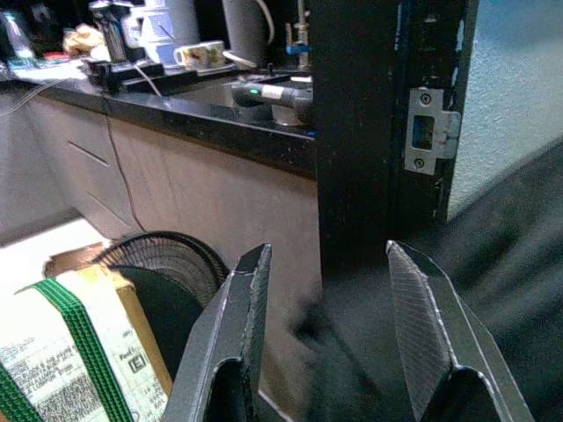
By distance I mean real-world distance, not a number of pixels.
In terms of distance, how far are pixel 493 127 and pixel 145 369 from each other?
355 millimetres

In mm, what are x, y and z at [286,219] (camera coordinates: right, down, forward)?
(2, 13, 562)

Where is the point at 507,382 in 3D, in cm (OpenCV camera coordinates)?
(3.9, 3.1, 6.3)

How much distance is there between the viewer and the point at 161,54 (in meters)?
0.981

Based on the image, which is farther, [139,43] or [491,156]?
[139,43]

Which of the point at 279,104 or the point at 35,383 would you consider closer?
the point at 35,383

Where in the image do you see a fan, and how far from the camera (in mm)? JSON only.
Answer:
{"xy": [168, 265], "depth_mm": 699}

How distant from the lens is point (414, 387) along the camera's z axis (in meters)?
0.081

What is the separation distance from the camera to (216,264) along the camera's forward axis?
0.730 m

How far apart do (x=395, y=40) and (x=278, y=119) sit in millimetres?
232

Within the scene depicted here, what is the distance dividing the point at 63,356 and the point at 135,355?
2.12 inches

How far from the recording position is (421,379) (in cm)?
7.7

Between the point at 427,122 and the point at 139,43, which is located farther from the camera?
the point at 139,43

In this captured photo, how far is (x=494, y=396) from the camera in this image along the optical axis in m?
0.061

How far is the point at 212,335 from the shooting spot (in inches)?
2.82

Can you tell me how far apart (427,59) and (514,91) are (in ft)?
0.277

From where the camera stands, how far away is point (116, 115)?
0.904 metres

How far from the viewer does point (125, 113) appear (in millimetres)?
856
